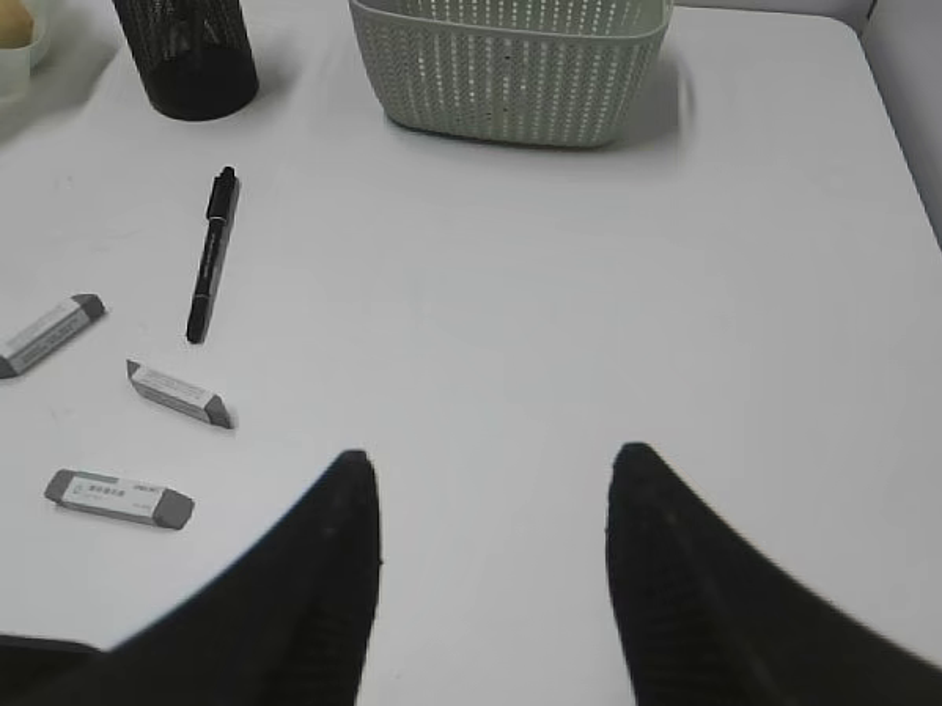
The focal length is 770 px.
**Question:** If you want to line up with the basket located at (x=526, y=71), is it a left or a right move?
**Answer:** For the basket located at (x=526, y=71), it's right.

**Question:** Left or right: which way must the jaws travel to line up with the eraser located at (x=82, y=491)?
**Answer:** Left, judging by the image.

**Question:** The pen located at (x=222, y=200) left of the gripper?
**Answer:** yes

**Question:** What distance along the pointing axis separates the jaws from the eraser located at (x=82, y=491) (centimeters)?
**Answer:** That'd be 19.6cm.

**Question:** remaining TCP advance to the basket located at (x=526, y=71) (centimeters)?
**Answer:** Approx. 39.5cm.

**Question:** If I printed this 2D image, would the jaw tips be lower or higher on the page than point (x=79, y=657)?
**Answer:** In the 2D image, the jaw tips appear higher than point (x=79, y=657).

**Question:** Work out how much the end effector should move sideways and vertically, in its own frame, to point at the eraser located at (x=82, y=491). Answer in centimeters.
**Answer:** The gripper should go 18.3cm left and 12.9cm down.

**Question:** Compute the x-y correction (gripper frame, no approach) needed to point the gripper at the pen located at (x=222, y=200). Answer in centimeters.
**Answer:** It's 16.2cm left and 4.0cm down.

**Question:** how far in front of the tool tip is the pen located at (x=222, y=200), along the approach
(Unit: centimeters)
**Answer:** Around 37.1cm to go.

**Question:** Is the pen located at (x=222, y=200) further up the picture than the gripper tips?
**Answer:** Yes.

